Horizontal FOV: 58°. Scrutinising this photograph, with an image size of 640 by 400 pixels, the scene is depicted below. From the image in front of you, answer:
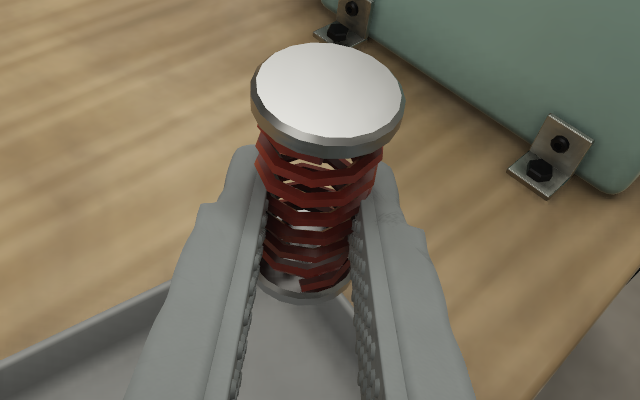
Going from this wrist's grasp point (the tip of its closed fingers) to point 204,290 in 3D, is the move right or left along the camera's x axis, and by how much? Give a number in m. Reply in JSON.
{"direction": "left", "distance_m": 0.018}

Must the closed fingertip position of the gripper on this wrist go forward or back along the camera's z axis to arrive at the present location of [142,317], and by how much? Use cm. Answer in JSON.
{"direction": "forward", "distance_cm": 6.4}

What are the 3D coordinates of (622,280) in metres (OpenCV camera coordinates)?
(0.152, 0.040, 0.289)

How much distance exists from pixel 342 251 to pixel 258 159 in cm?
3.3

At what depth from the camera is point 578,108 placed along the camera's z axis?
30.4 centimetres

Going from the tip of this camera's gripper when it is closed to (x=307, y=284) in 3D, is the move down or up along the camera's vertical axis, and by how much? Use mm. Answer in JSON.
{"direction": "down", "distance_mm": 30}

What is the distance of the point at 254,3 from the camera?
0.411 meters

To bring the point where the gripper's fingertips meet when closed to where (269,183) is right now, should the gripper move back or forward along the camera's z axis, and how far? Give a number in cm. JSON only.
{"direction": "back", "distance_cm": 3.4}

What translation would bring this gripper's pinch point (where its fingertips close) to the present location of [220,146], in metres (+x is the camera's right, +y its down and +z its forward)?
(-0.052, -0.023, 0.151)

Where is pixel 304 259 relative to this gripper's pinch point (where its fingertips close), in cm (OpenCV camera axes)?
(-0.2, 2.2, -1.9)

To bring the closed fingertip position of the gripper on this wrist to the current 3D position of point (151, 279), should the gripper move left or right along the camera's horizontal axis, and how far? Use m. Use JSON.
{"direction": "left", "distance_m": 0.074}

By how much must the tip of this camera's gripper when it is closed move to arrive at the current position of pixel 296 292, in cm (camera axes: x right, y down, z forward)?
(-0.4, 3.2, -0.8)

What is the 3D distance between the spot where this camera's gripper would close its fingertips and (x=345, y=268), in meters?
0.028

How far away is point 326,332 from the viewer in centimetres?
24.7

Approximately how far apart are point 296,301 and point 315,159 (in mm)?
55

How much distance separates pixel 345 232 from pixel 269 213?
20mm

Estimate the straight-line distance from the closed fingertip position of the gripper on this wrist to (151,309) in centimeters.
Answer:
10.5

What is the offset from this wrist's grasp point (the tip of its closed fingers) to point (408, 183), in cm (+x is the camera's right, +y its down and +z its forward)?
(5.1, -0.3, 14.7)

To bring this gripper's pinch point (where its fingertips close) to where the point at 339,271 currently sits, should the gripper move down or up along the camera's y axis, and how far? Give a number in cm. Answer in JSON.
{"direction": "down", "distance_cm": 2.6}

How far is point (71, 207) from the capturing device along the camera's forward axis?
28.2cm
